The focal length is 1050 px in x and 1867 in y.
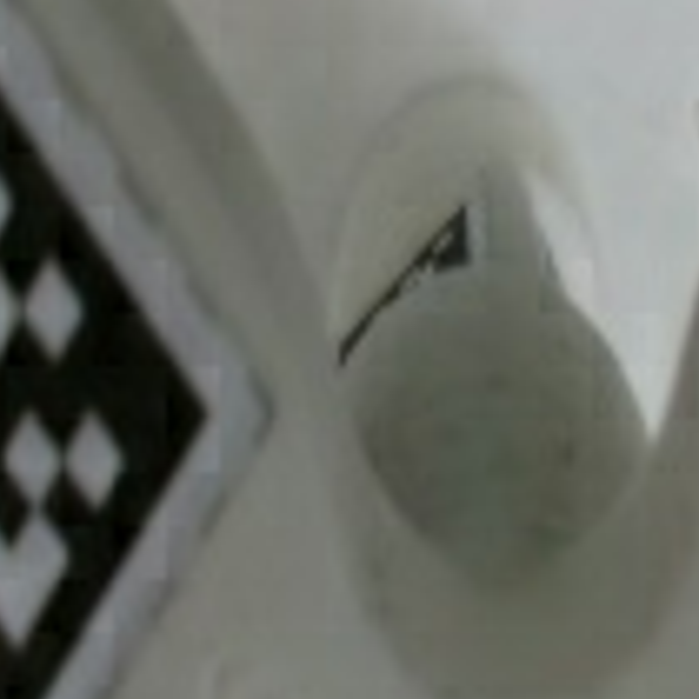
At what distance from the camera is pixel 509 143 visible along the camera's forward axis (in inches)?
6.23

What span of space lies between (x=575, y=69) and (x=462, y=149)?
0.072 ft

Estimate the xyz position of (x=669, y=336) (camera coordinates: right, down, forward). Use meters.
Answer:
(0.053, -0.001, 0.170)

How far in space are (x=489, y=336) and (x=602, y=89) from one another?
73 millimetres

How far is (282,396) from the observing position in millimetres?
61

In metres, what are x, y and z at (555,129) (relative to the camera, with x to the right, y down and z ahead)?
(0.033, -0.020, 0.165)

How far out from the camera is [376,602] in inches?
2.59

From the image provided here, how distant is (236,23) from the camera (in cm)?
16.7

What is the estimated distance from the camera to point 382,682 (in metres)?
0.07

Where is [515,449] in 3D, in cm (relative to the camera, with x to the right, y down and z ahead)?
(1.4, 0.5, 8.9)

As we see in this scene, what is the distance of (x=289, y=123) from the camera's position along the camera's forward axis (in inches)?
6.65

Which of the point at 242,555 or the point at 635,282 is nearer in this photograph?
the point at 242,555

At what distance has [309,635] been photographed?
64mm

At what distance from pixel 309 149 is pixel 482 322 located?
73mm

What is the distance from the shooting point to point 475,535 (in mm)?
83

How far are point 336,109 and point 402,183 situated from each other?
0.02 m

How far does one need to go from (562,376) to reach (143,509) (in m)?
0.05

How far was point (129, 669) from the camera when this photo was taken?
0.212 feet

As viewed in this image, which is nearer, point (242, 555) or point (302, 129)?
point (242, 555)

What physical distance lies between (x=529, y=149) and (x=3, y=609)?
4.36 inches
